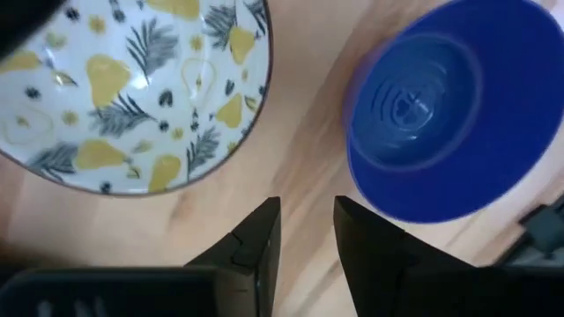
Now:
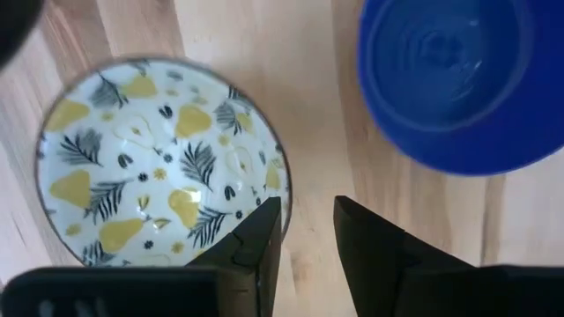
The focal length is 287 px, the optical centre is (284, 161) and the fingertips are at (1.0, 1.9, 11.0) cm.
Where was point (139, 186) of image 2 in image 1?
[62, 21]
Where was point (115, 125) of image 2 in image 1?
out of view
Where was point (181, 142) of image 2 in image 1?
[148, 11]
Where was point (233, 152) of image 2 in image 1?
[200, 63]
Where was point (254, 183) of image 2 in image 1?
[200, 106]
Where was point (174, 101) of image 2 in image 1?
out of view
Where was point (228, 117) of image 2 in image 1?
[222, 25]
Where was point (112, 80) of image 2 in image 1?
out of view
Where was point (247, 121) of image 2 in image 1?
[247, 42]
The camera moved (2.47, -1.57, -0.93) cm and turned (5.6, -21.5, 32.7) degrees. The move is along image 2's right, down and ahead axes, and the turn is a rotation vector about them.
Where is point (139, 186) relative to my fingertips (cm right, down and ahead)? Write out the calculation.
Match in image 1: (62, 21)
Lens distortion: small
Corrected for the turn = (62, 21) rotated by (-5.6, 21.5, -32.7) degrees = (176, 161)
Shift in x = 176 − 139 = 37 px
Pixels from centre = 176 − 284 = -108 px
Depth = (focal length × move right − pixels from centre × move ahead) / shift = (287 × 2.47 − (-108) × (-0.93)) / 37 = (708.89 − 100.44) / 37 = 608.45 / 37 = 16.4 cm
Right of the camera = (x − centre x) × depth / focal length = (139 − 284) × 16.4 / 287 = -8.3 cm
Down from the camera = (y − centre y) × depth / focal length = (186 − 161) × 16.4 / 287 = 1.4 cm
From the fingertips = (right, down, depth) − fingertips = (-8.3, 1.4, 16.4) − (1.0, 1.9, 11.0) = (-9.3, -0.5, 5.4) cm
If I closed now, would that point be between the fingertips? no
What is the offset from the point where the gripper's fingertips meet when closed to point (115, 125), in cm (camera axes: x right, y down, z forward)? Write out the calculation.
Match in image 1: out of view, so can't triangulate
Depth by eye ≈ 15.4 cm
Right of the camera = (x − centre x) × depth / focal length = (115 − 284) × 15.4 / 287 = -9.1 cm
Down from the camera = (y − centre y) × depth / focal length = (125 − 161) × 15.4 / 287 = -1.9 cm
From the fingertips = (right, down, depth) − fingertips = (-9.1, -1.9, 15.4) − (1.0, 1.9, 11.0) = (-10.1, -3.8, 4.4) cm
If I closed now, would that point be between the fingertips? no
